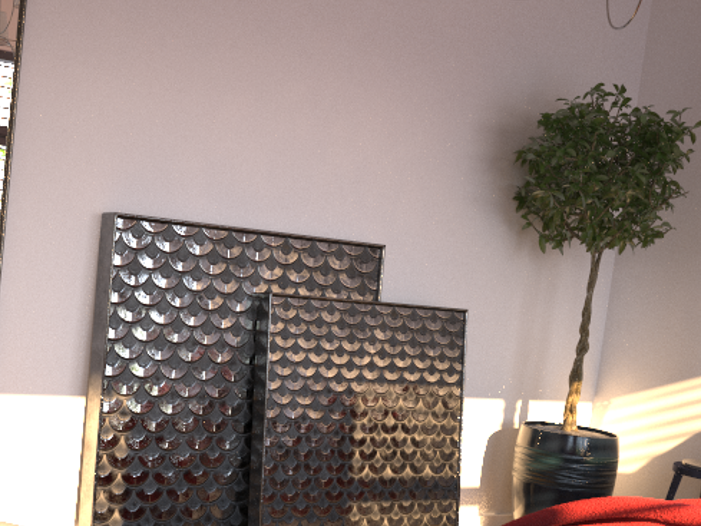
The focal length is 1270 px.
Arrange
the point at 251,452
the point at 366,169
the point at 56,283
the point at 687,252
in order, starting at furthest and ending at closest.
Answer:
the point at 687,252
the point at 366,169
the point at 251,452
the point at 56,283

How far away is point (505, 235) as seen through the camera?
18.9 ft

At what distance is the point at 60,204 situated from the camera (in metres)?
4.40

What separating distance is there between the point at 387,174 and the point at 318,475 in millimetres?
1282

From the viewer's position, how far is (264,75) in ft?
16.0

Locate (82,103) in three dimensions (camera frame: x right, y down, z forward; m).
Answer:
(-0.94, -0.56, 4.42)

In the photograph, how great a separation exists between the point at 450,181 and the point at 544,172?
0.39 m

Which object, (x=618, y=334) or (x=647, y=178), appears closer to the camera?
(x=647, y=178)

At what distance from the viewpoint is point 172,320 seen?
4598mm

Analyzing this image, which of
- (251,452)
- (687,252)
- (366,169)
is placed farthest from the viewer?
(687,252)

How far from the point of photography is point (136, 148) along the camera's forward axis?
4569 mm

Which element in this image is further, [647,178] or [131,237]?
[647,178]

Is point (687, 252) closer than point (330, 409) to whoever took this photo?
No

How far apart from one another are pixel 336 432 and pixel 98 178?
53.7 inches

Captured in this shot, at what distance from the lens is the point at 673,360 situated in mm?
5902

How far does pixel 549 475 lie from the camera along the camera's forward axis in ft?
17.7

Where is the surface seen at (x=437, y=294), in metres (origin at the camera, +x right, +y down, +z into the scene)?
(0.37, 0.14, 5.54)

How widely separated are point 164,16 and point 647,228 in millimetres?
2188

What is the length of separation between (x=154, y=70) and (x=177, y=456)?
4.61 feet

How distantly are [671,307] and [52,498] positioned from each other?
2991 millimetres

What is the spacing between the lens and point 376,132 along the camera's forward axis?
5250mm

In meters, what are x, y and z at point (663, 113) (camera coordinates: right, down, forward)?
(1.42, -0.67, 6.09)

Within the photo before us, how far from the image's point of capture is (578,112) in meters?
5.48
